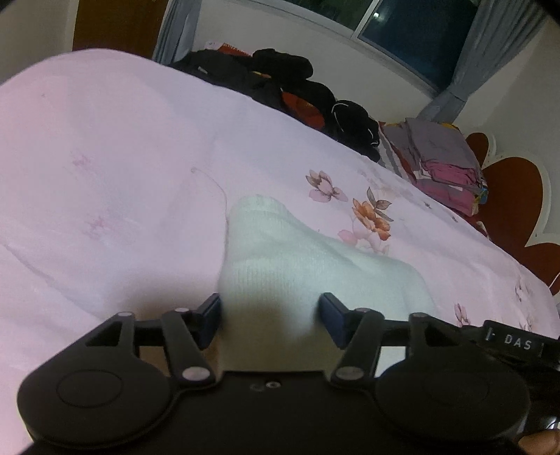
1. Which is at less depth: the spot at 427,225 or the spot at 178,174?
The spot at 178,174.
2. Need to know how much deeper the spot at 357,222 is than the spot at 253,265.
11.8cm.
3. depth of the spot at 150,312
13.7cm.
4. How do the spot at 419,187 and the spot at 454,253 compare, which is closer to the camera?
The spot at 454,253.
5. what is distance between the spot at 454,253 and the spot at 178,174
39.4cm.
